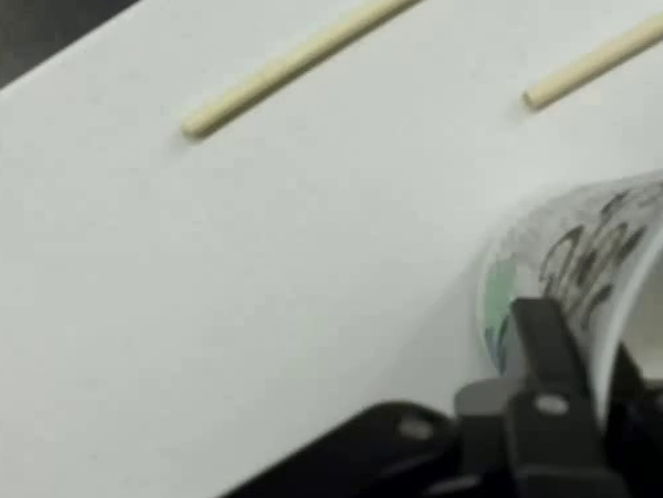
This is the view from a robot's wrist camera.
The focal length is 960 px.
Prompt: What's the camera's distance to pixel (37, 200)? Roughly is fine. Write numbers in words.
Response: twenty-four centimetres

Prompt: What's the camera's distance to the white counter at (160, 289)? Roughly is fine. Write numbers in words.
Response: twenty-five centimetres

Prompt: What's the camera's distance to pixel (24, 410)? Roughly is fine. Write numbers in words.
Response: twenty-five centimetres

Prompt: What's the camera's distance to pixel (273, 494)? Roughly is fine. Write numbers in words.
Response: eleven centimetres

